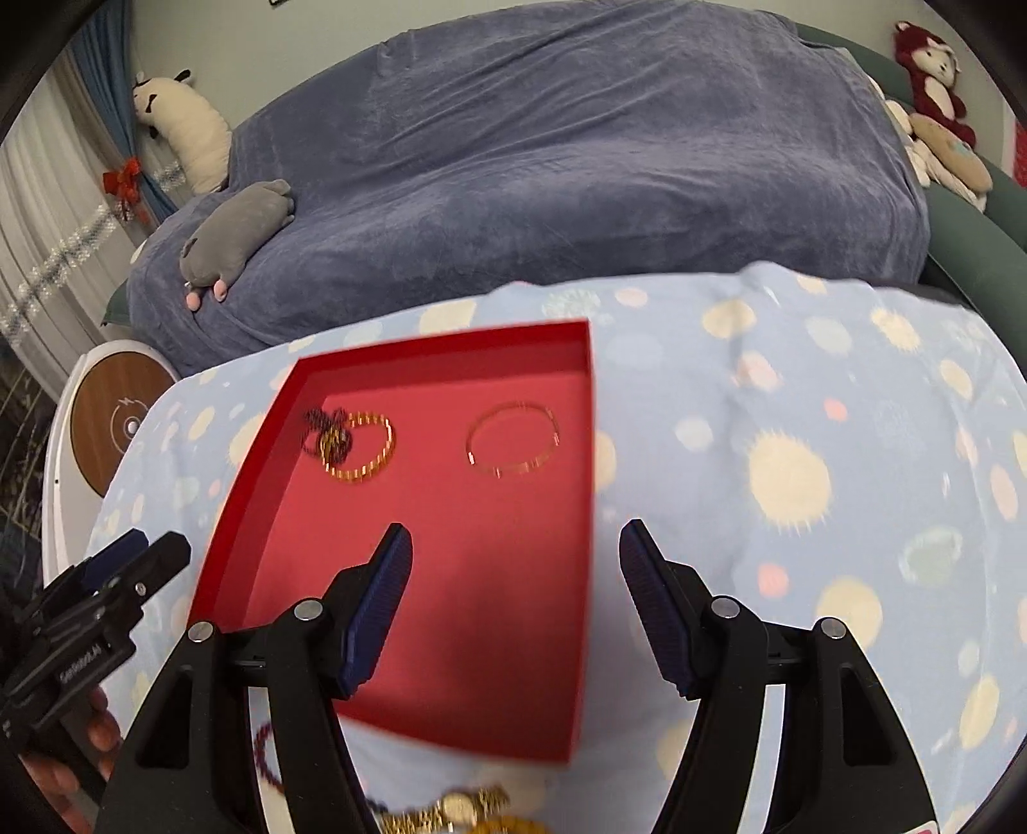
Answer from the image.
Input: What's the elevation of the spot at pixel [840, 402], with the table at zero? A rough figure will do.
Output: 0mm
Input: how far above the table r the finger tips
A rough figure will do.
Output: 82mm
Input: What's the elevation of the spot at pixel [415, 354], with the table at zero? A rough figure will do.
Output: 30mm
